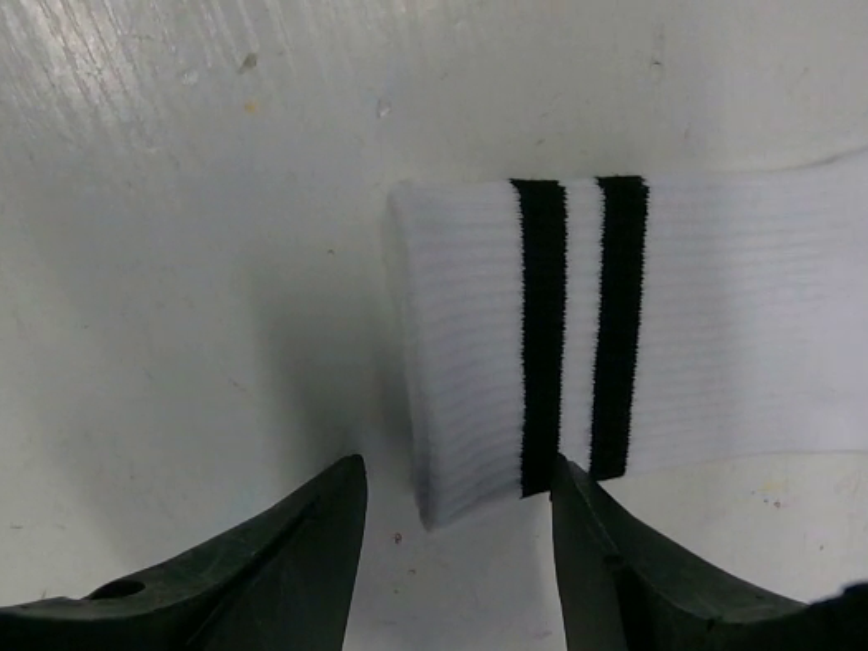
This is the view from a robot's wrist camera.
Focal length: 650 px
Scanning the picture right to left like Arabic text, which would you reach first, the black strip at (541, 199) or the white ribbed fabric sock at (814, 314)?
the white ribbed fabric sock
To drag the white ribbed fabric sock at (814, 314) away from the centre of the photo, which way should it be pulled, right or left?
right
